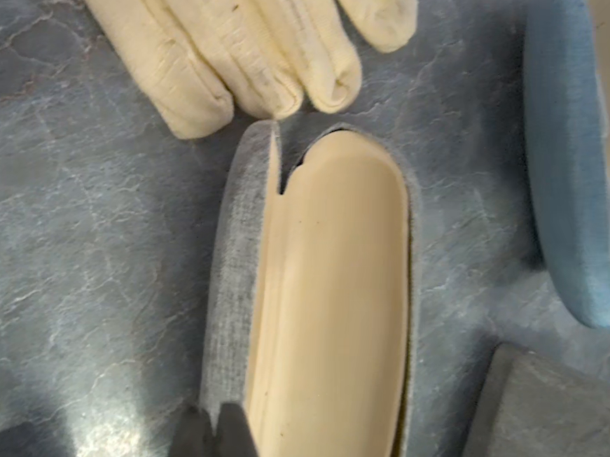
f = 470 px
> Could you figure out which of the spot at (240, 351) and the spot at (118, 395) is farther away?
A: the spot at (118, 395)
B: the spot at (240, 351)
A
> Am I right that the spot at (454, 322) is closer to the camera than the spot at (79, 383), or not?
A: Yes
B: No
B
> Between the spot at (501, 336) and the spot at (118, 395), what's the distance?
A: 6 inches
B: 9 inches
B
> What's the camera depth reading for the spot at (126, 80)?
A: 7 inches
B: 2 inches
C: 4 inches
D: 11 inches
A
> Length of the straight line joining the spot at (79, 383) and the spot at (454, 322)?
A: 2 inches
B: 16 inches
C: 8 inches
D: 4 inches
C
